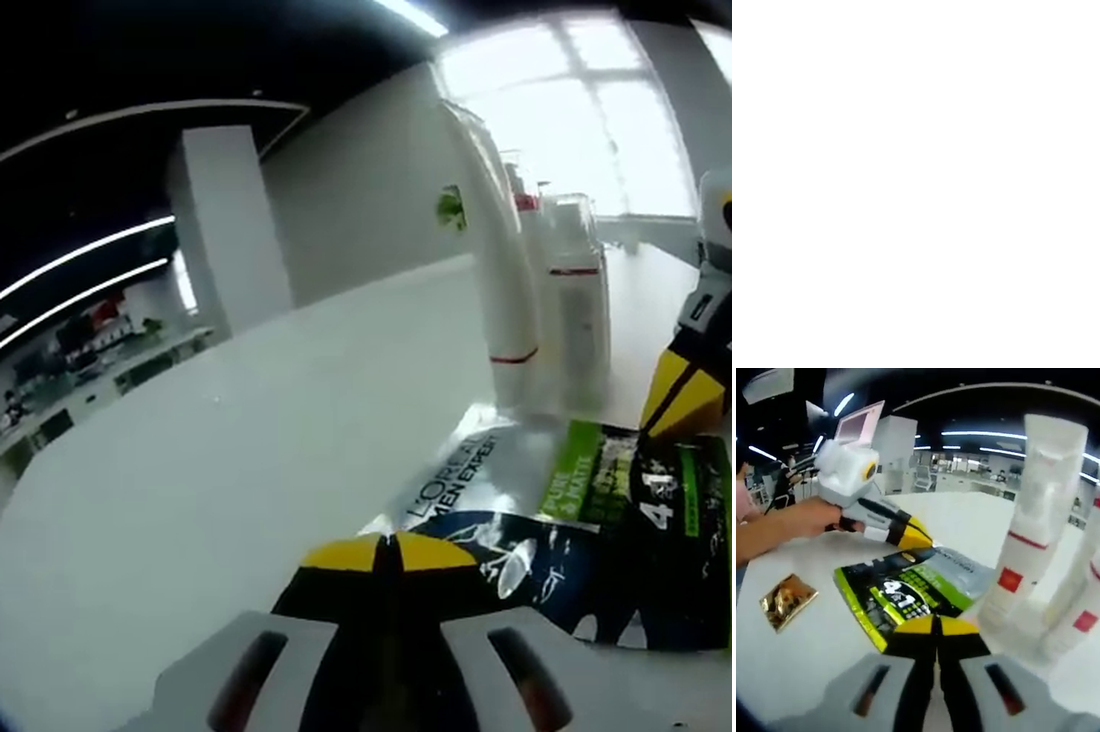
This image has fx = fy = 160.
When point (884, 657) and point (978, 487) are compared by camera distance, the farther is point (978, 487).
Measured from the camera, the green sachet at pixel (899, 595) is 14.5 cm away.
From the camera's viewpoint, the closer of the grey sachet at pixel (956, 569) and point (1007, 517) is the grey sachet at pixel (956, 569).
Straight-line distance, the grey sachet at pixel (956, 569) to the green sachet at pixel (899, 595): 8.0 cm.
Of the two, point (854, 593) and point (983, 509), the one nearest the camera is point (854, 593).
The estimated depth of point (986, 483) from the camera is 251.1 cm.
